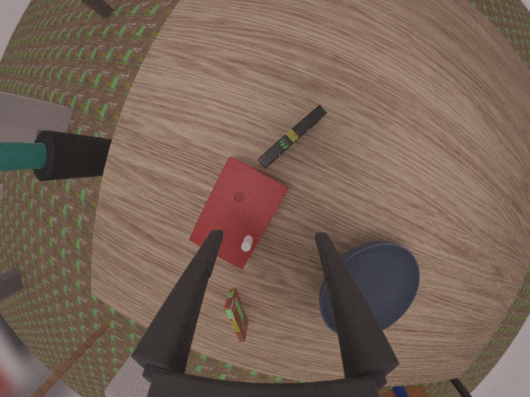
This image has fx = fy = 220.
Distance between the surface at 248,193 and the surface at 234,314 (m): 0.141
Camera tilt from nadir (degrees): 8
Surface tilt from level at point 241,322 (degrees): 89
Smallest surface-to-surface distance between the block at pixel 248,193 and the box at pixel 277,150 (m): 0.006
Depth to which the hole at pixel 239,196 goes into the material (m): 0.004
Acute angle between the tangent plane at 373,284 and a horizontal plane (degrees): 0
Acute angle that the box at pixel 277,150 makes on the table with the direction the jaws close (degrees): 44
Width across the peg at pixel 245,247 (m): 0.008
